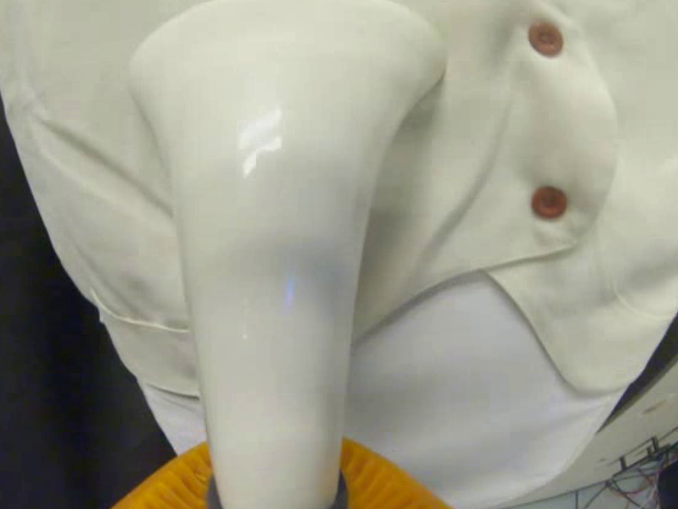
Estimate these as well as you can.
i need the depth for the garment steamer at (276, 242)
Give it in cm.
It's about 9.1 centimeters away.

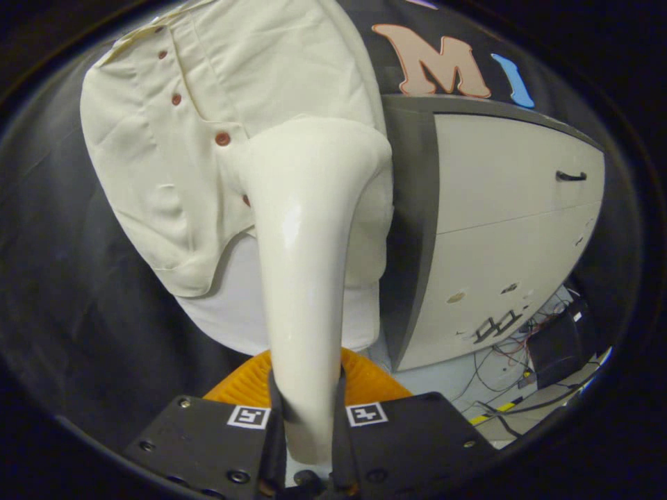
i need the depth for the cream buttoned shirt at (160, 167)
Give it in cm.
It's about 17.9 centimeters away.

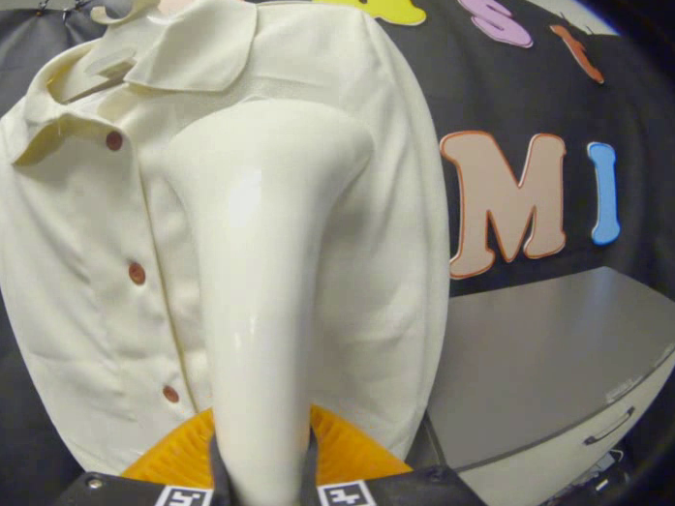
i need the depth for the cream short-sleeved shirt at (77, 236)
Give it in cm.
It's about 16.4 centimeters away.

